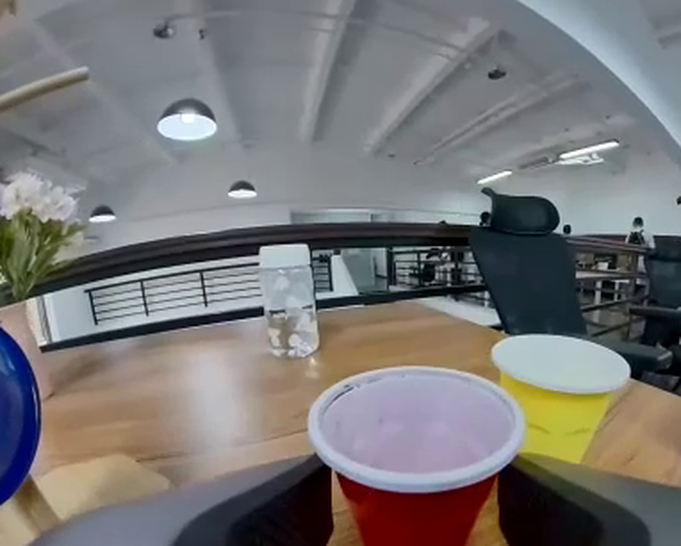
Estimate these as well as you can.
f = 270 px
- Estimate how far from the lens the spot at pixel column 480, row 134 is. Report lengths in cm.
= 470.6
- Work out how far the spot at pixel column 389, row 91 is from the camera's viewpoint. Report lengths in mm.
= 4171
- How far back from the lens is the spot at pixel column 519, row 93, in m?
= 3.198
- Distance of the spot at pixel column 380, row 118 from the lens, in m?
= 5.057
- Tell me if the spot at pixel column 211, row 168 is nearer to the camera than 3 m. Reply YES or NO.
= NO
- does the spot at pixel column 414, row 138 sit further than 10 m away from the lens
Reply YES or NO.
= NO
